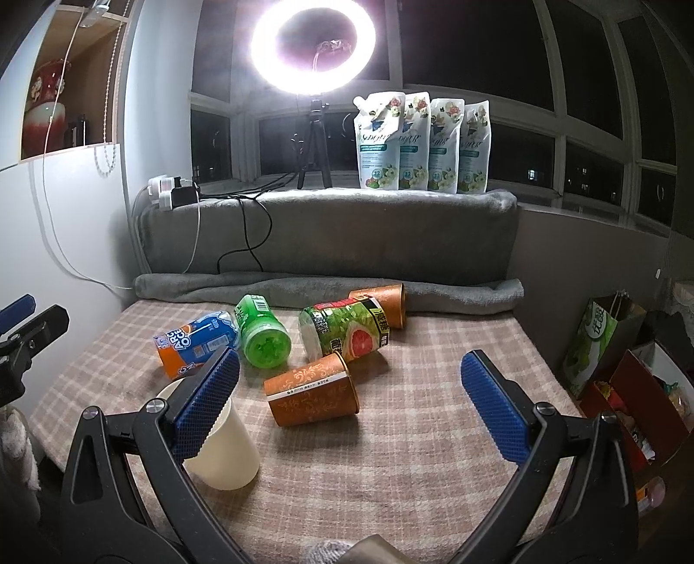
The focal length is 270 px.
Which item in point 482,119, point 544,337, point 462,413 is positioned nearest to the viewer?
point 462,413

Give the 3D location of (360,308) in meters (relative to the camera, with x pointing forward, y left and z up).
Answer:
(0.329, -0.015, -0.042)

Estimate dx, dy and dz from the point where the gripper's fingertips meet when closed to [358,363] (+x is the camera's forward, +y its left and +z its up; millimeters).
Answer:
(214, -12, -83)

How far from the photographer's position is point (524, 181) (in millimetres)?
1067

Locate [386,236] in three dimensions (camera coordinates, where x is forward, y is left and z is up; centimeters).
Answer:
(45.4, -6.5, 6.5)

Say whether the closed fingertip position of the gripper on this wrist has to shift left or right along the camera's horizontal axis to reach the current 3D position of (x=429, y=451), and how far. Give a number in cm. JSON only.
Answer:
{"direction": "right", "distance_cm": 7.7}

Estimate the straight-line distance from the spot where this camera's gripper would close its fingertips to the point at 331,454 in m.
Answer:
0.162

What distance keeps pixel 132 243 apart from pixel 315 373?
614 mm

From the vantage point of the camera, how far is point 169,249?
510 mm

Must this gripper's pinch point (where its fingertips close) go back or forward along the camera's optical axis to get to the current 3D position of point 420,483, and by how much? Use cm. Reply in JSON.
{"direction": "forward", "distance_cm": 4.8}

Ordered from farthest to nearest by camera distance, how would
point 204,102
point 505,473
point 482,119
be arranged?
1. point 204,102
2. point 482,119
3. point 505,473

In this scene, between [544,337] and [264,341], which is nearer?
[264,341]

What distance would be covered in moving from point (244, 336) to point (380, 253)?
26.7 centimetres

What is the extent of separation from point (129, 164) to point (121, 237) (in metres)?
0.186

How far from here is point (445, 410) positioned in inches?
10.09

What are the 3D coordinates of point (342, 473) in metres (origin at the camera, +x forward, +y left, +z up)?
(0.193, 0.006, -0.182)

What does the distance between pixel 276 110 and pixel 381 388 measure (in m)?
1.200

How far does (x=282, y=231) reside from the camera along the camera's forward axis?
467mm

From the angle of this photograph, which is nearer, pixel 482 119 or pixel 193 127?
pixel 482 119

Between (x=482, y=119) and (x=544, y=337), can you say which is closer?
(x=482, y=119)

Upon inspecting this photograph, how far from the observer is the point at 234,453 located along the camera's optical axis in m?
0.162

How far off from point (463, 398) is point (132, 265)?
0.756 m

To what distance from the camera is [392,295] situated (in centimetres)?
38.3

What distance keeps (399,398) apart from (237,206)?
1.364 feet

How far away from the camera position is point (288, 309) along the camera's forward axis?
1.544 feet

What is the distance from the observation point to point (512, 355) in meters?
0.323

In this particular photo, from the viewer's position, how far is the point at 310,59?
42.8 cm
